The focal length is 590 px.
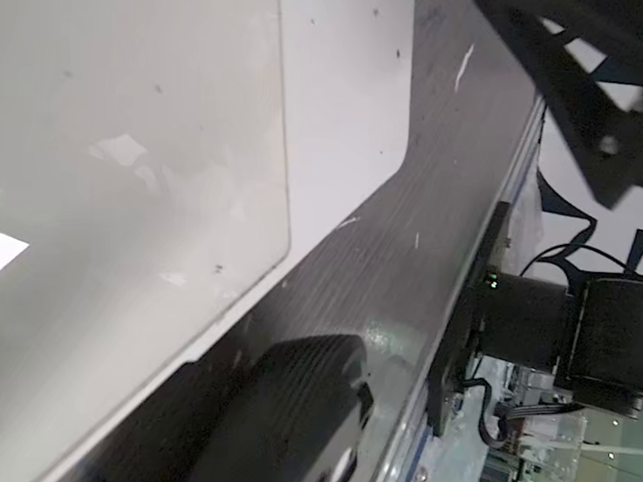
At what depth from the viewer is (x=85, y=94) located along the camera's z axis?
0.083 m

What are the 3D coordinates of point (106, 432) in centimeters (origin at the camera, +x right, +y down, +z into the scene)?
(-3.8, 3.2, 9.9)

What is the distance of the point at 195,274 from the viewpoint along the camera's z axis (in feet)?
0.382

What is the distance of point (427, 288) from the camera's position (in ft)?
1.091

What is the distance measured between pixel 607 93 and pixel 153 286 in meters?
0.150

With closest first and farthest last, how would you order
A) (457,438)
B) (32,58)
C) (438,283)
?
(32,58), (438,283), (457,438)

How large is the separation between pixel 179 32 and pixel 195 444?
8.6 cm

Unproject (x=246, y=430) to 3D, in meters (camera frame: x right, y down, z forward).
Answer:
(-0.017, 0.040, 0.128)

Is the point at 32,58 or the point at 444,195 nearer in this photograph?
the point at 32,58

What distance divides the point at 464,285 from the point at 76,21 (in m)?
0.386

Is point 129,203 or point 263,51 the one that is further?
point 263,51

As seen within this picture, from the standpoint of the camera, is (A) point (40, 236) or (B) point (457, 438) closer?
(A) point (40, 236)

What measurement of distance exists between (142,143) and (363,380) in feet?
0.300

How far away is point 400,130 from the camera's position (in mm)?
212

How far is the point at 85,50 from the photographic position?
8.2cm

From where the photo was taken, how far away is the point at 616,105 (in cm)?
17.7

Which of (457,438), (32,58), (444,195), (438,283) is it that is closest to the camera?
(32,58)

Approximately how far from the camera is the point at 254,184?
0.427ft

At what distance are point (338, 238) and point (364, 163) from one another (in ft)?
0.080

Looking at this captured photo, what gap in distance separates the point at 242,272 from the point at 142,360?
3.4cm

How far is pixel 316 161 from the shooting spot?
0.157 metres

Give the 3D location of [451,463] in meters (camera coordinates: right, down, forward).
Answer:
(0.120, 0.195, 0.535)

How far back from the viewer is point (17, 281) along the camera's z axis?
0.077 meters
